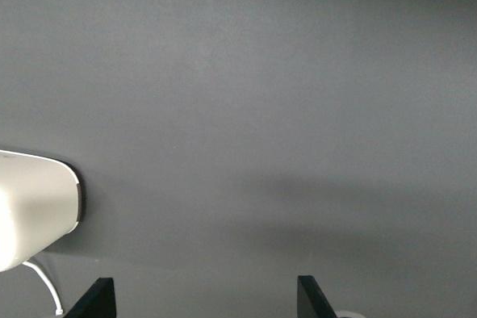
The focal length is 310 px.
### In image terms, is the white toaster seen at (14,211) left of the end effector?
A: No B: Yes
B

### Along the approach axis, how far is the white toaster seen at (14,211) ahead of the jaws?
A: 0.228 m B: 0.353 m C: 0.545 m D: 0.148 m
A

